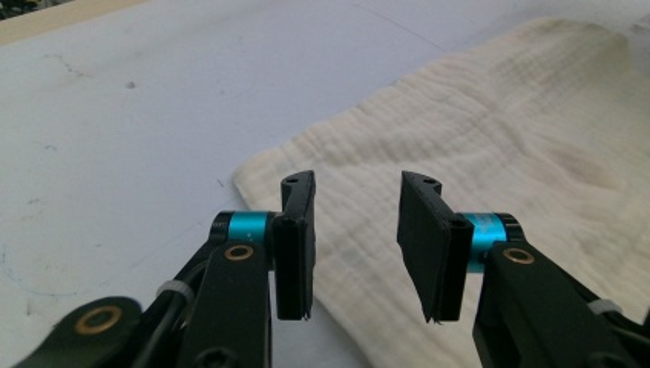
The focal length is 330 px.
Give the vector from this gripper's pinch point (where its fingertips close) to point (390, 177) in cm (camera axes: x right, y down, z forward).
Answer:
(2.5, -1.1, 6.5)

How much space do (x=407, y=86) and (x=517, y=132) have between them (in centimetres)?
7.4

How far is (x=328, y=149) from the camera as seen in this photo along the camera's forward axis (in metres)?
0.19

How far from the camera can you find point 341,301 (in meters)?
0.14

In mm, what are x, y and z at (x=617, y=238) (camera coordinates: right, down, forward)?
(145, 27, 164)

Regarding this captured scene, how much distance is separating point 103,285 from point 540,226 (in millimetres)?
203

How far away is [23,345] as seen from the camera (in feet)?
0.40

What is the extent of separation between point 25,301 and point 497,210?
0.21m

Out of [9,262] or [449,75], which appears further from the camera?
[449,75]

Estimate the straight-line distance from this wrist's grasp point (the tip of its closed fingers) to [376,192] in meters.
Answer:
0.06

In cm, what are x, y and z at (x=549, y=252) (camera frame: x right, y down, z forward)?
(10.7, 3.2, 15.7)

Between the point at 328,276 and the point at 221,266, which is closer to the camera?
the point at 221,266

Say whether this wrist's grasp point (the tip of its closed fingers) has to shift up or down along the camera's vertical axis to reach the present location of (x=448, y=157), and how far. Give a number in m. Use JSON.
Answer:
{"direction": "up", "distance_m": 0.023}

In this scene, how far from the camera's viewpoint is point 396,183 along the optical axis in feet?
0.58

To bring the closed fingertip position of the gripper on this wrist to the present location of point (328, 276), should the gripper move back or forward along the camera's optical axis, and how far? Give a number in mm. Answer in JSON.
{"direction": "forward", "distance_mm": 31}

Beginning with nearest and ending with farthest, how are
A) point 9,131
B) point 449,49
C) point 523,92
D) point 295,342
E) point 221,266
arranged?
point 221,266 → point 295,342 → point 9,131 → point 523,92 → point 449,49

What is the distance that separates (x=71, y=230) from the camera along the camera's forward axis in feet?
0.49

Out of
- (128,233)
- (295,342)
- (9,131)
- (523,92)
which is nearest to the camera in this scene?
(295,342)

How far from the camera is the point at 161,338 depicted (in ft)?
0.18

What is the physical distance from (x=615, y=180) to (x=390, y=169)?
0.420ft

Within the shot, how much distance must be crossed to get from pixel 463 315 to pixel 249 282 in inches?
4.34

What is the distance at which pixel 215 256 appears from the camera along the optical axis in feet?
0.23

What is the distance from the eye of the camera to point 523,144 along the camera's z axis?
19.8 centimetres

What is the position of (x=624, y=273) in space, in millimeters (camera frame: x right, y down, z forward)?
(139, 41, 153)

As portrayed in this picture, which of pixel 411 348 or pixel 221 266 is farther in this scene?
pixel 411 348

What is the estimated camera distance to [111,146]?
18.0cm

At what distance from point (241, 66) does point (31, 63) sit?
0.14 meters
